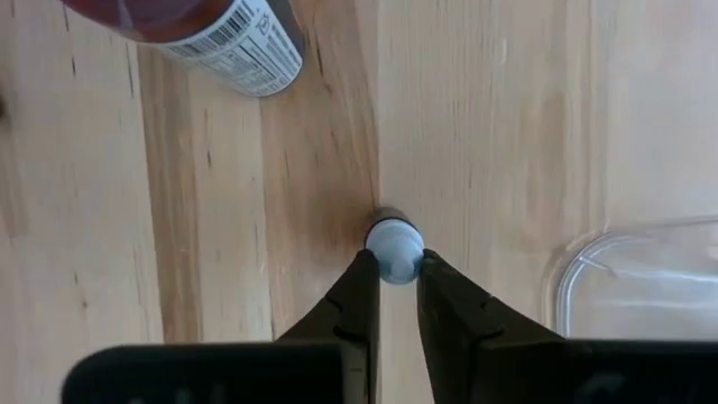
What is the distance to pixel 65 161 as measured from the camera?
14.0 centimetres

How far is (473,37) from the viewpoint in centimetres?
13.3

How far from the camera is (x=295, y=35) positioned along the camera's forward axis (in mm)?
114

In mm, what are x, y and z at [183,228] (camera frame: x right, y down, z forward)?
(-70, 10, 142)

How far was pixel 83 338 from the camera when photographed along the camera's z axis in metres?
0.148

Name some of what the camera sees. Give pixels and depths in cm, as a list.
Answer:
- larger red-labelled bottle (192,31): 6.8 cm
- tiny upright food coloring bottle (394,247): 10.0 cm

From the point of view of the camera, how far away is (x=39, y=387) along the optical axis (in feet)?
0.493

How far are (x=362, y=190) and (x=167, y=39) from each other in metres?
0.085

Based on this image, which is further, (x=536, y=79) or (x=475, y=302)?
(x=536, y=79)

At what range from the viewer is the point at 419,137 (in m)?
0.138

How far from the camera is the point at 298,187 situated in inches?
5.52

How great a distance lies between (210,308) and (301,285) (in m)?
0.038

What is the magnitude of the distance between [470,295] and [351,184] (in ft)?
0.246

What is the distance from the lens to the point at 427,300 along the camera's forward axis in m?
0.084

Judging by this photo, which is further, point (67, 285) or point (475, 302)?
point (67, 285)

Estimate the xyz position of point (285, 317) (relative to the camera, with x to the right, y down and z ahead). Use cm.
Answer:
(-3.1, 4.6, 14.6)

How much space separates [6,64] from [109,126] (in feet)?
0.143
